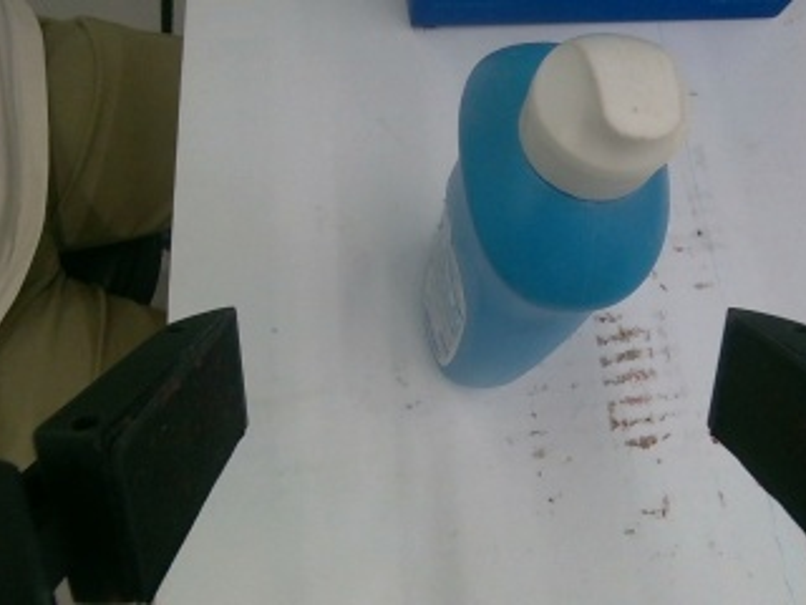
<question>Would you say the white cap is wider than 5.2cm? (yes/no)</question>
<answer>no</answer>
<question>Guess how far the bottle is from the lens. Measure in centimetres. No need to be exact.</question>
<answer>10cm</answer>
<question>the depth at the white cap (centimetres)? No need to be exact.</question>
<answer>10cm</answer>
